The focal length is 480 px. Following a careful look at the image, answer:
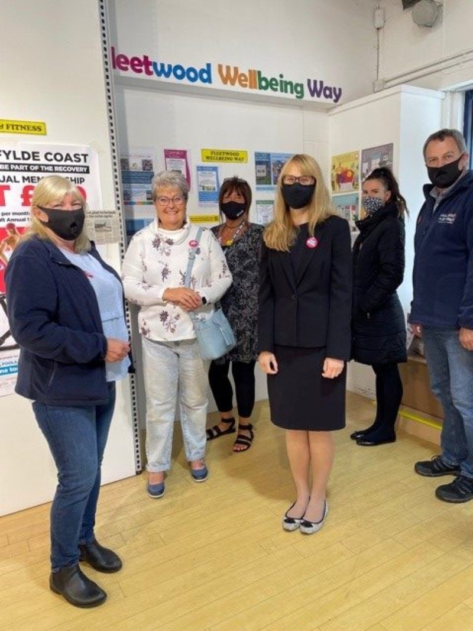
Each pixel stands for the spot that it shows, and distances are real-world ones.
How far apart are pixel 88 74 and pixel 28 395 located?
5.36ft

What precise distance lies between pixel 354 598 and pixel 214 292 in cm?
142

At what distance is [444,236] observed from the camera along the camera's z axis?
7.19 feet

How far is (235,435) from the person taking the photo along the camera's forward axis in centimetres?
317

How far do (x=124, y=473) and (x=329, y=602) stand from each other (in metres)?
1.37

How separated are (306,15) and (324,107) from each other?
2.09 ft

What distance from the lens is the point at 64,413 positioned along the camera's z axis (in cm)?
160

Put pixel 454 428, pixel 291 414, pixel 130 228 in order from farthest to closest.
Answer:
pixel 130 228 → pixel 454 428 → pixel 291 414

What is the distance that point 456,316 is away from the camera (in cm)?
217

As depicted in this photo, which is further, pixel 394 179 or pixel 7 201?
pixel 394 179

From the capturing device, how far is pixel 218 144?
3318 mm

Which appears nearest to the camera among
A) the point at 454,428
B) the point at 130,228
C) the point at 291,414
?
the point at 291,414

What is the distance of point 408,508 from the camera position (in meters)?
2.28

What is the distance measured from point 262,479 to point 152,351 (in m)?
0.93

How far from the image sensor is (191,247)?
2.37m

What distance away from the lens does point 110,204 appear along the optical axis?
2.48 metres

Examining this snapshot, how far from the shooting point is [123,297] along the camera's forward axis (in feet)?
8.04

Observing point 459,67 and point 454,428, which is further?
point 459,67

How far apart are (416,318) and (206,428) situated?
1.63 metres

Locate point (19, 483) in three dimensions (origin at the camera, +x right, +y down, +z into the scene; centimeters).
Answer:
(-109, 84, 240)

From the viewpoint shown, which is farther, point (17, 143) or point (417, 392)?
point (417, 392)

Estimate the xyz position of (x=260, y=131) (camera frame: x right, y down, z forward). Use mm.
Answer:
(174, -1337, 3480)

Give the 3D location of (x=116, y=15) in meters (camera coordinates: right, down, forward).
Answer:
(-0.70, -1.75, 2.79)
